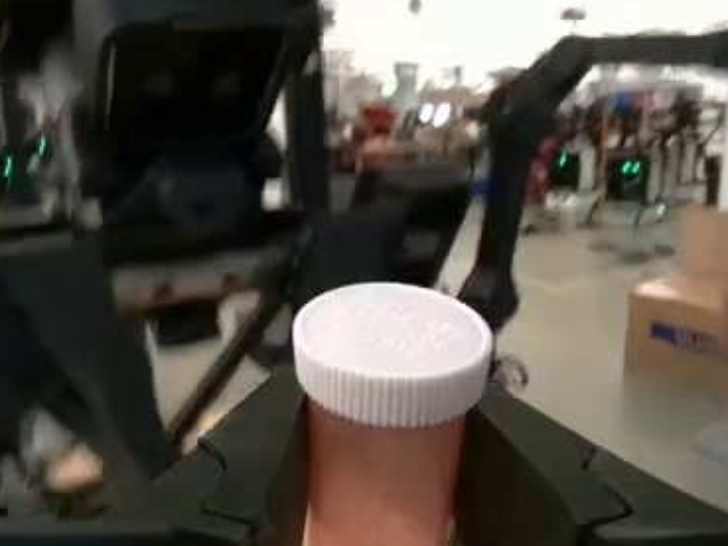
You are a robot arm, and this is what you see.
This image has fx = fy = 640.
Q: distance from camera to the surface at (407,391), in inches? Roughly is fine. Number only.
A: 3
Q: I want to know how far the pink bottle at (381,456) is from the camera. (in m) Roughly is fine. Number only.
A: 0.09
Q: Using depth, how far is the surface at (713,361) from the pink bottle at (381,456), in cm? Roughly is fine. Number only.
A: 340
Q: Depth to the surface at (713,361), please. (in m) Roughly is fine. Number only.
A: 3.05
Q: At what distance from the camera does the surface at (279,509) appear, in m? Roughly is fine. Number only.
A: 0.07
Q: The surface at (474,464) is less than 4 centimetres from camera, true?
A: no
